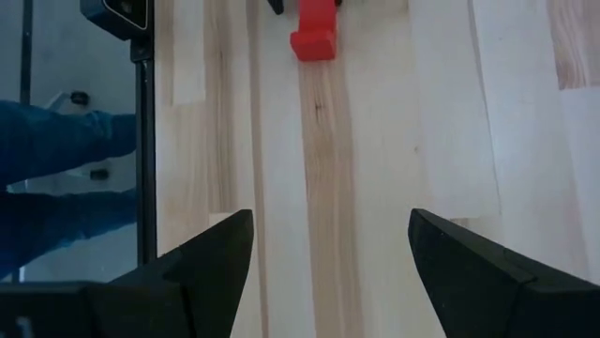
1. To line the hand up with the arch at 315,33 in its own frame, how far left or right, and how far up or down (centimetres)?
0.3 left / 7.3 up
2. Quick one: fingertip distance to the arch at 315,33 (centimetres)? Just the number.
16.1
